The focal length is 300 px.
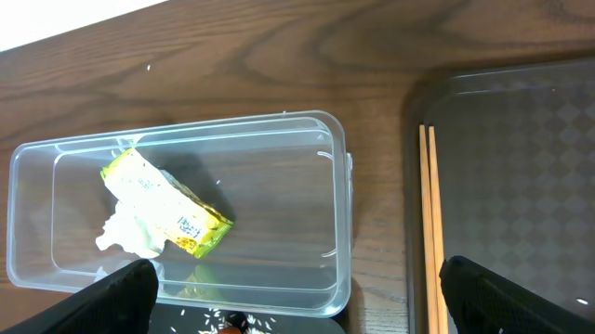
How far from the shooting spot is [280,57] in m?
0.315

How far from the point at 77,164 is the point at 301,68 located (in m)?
0.269

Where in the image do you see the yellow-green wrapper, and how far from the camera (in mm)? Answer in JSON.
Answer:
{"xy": [172, 209], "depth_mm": 294}

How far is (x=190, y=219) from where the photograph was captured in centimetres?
29.7

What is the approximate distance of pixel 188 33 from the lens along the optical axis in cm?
35.4

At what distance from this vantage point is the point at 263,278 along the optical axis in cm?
30.4

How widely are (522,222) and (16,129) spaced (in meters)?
0.632

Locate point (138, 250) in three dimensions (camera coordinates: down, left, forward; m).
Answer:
(0.093, 0.180, 0.333)

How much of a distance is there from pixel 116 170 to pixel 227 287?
0.517ft

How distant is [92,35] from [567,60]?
52.6 cm

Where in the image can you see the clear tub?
(339, 204)

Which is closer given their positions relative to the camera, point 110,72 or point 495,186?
point 495,186

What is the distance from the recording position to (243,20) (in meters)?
0.332

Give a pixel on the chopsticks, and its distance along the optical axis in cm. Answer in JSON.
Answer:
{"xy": [429, 223], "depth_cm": 25.6}

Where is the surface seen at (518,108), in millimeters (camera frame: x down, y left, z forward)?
(-49, -179, 245)

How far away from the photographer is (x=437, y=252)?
0.831ft

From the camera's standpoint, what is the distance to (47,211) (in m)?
0.305

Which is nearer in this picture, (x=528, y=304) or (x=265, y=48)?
(x=528, y=304)

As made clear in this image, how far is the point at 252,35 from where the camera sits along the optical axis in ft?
1.072

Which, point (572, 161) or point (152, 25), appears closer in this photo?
point (572, 161)
